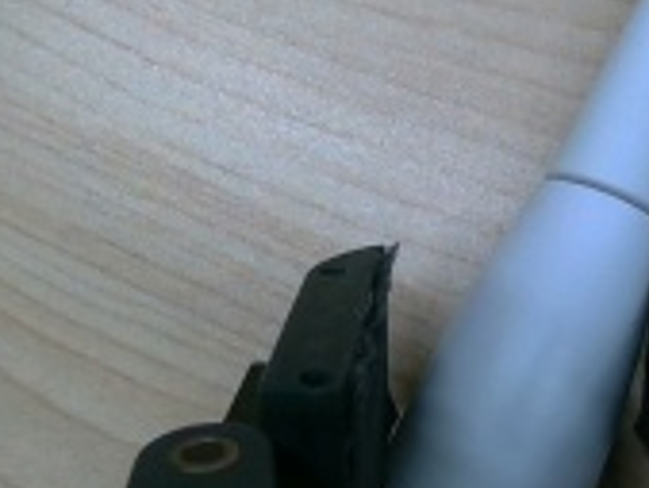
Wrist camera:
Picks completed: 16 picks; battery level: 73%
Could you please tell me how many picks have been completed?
16 picks have been completed.
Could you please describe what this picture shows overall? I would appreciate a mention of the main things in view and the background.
A close-up shows a black gripper finger at the bottom, beside a smooth, pale bluish, rounded object with a thin dark line across it on the right. A light wood-grain surface fills the background.
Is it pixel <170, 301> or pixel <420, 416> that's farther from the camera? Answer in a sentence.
The more distant is pixel <170, 301>.
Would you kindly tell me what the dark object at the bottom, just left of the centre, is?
It is a black gripper finger.
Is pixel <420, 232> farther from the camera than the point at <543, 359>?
yes
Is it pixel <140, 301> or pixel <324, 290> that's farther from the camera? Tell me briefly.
pixel <140, 301>
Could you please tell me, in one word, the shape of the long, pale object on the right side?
Cylindrical
